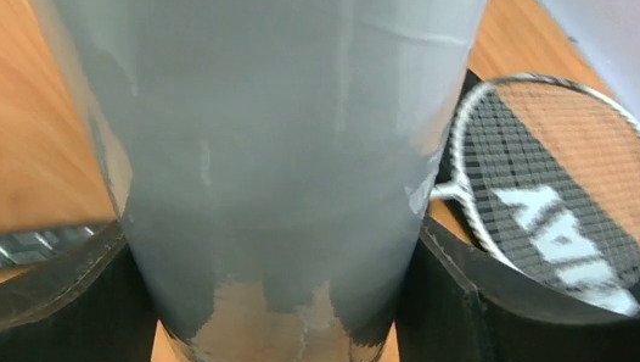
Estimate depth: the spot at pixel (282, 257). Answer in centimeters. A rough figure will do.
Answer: 8 centimetres
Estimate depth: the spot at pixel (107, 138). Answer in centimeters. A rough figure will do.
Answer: 7 centimetres
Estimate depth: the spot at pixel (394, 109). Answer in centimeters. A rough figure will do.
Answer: 7 centimetres
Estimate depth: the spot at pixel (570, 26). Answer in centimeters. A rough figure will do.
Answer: 59 centimetres
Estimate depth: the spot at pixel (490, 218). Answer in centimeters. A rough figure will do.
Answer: 44 centimetres
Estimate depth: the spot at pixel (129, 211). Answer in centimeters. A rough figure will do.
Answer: 8 centimetres
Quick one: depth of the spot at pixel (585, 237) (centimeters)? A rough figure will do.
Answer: 48 centimetres
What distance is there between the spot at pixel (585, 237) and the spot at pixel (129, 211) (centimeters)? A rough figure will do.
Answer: 48 centimetres
